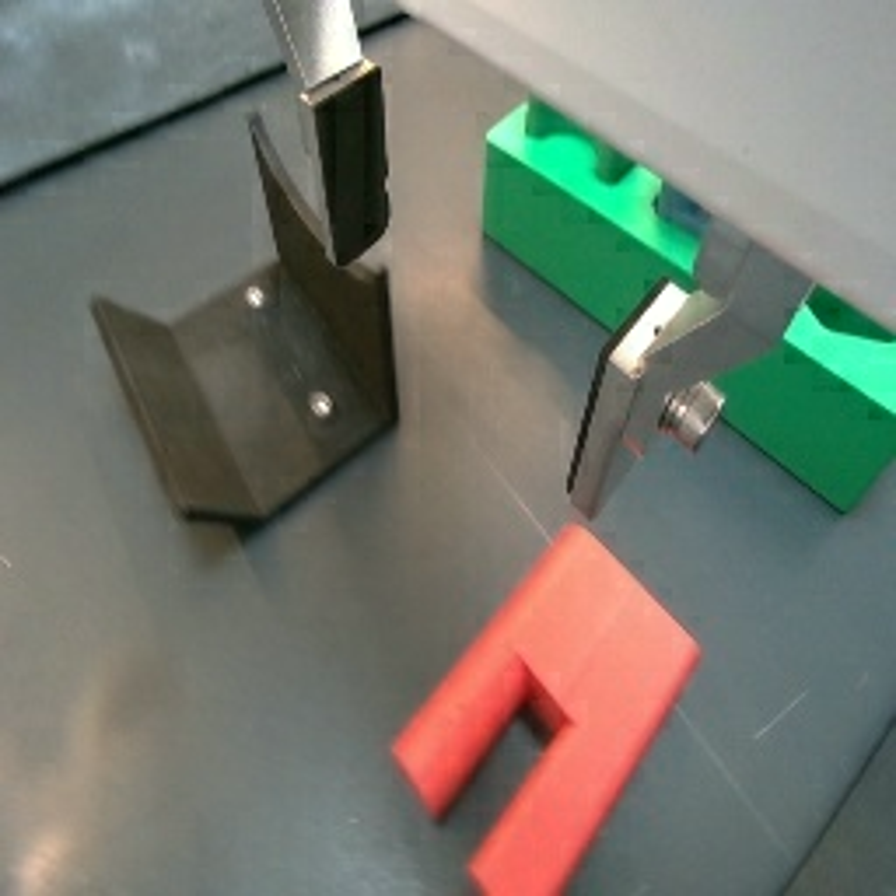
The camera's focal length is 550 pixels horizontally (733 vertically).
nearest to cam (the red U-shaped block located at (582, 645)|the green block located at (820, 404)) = The red U-shaped block.
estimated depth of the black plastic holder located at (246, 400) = 11.0 in.
